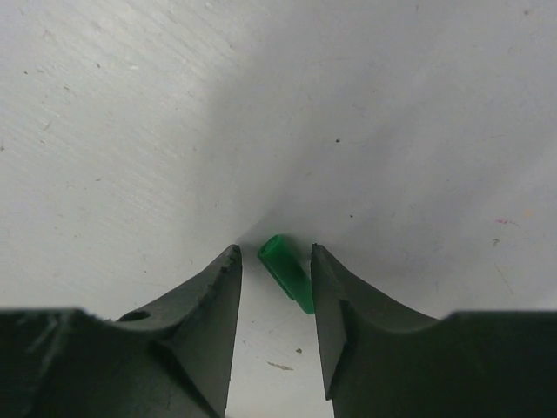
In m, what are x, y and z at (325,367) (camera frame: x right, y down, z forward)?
(0.015, 0.049, 0.106)

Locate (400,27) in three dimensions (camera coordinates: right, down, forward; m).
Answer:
(0.040, -0.061, 0.111)

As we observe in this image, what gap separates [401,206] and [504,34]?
0.225 ft

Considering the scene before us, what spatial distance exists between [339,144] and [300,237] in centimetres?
4.4

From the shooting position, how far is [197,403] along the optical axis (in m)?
0.077

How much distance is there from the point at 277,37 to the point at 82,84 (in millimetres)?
71

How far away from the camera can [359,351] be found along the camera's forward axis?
0.206 ft

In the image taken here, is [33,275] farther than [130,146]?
Yes

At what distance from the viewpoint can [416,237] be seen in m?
0.148

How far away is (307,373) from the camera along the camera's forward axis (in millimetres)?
190

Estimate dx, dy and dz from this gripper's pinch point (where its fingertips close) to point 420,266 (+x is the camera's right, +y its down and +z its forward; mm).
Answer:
(66, 8, 6)

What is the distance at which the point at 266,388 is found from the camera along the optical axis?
7.74 inches

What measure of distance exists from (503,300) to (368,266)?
0.072 m

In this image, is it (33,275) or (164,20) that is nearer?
(164,20)

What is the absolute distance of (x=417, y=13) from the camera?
0.109 meters

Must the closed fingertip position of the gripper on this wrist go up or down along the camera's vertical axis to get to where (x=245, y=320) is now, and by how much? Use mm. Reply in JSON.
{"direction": "down", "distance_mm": 38}

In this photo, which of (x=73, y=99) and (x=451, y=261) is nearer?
(x=73, y=99)

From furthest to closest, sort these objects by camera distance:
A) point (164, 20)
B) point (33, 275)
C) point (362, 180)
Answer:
1. point (33, 275)
2. point (362, 180)
3. point (164, 20)

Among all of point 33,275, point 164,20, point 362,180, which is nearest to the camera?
point 164,20

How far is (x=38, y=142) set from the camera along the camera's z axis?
0.129 m

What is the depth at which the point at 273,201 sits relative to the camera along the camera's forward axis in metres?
0.141

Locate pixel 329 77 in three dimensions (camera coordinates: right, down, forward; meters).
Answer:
(0.017, -0.047, 0.118)

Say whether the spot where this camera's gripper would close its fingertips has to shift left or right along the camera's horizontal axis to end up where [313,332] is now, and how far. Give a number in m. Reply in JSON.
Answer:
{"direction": "right", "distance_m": 0.019}

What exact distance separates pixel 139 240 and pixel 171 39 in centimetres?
8.4

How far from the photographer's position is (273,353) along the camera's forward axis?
0.183 m

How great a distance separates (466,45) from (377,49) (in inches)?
1.19

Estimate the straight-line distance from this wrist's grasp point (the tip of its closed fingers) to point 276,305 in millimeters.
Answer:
34
